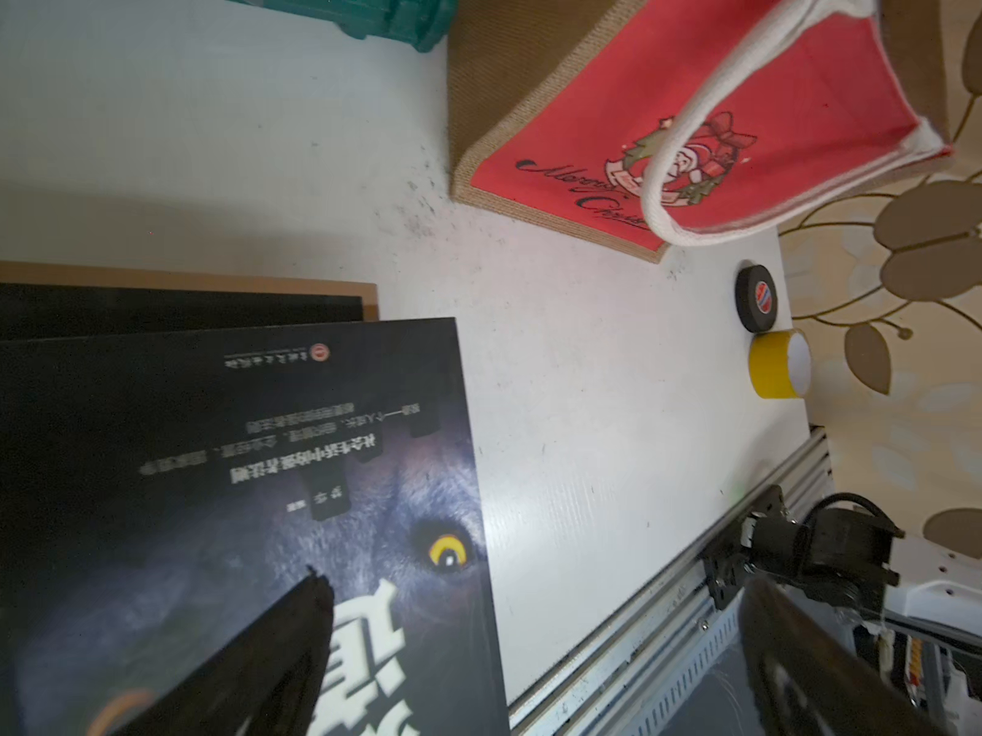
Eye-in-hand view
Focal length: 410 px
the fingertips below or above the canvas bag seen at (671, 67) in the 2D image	Below
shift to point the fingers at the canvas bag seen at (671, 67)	Right by 3 inches, up by 5 inches
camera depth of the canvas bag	8 inches
